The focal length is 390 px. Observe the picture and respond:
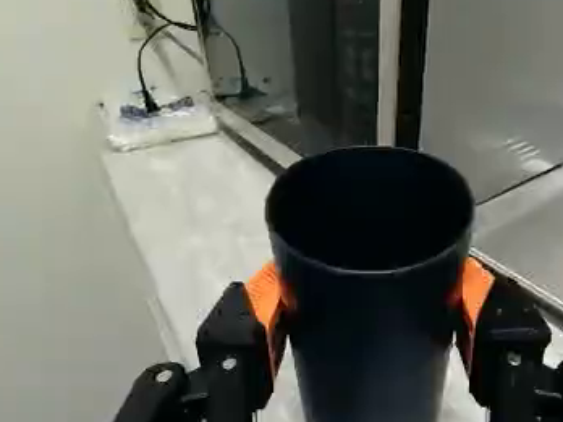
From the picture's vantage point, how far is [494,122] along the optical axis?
0.354 metres

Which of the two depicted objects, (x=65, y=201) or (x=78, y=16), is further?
(x=65, y=201)

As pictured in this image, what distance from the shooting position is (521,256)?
36.1 cm

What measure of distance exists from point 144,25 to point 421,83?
633 mm

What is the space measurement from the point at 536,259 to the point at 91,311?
0.954 meters

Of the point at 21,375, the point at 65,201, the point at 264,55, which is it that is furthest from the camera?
the point at 21,375

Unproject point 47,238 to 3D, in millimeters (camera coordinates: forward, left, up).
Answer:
(879, 448, -53)

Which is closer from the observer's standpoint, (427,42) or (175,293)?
(427,42)

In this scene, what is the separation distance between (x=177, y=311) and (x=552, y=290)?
1.130ft

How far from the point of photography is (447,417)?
0.805ft

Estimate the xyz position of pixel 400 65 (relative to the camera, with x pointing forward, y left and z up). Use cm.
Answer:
(27.7, -8.9, 11.0)

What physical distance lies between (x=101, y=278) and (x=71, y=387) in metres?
0.311

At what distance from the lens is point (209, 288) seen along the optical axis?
1.319 ft

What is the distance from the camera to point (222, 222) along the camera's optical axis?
19.63 inches

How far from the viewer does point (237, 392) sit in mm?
121

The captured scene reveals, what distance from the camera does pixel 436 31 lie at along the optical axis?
270 mm

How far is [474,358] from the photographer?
0.122m

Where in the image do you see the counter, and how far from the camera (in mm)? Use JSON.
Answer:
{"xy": [183, 215], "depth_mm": 524}

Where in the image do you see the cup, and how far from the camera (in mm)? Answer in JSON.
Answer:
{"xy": [368, 406], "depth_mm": 146}
